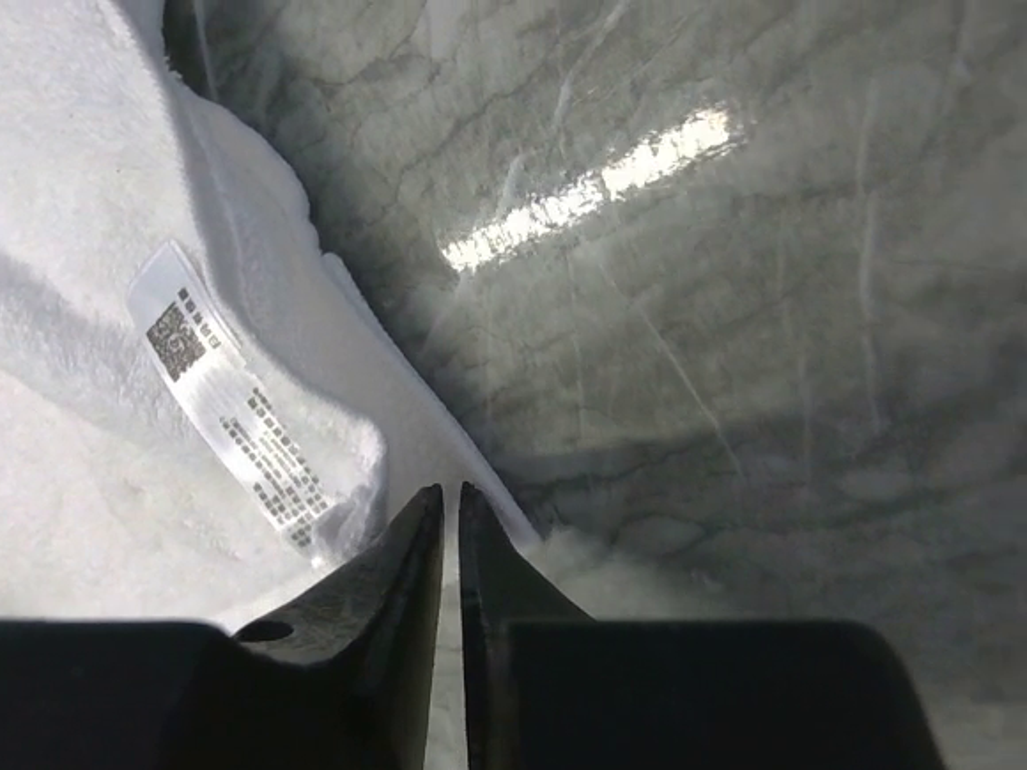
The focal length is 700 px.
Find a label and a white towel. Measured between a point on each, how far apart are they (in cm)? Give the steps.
Label: at (199, 358), depth ≈ 17.7 cm
White towel: at (57, 154), depth ≈ 18.2 cm
Offset across the image ≈ 6.8 cm
Depth offset = 18.2 − 17.7 = 0.5 cm
Distance = √(offset across the image² + depth offset²) = √(6.8² + 0.5²) = 6.8 cm
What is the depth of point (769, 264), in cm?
10.8
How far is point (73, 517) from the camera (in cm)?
27.0
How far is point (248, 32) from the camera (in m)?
0.152
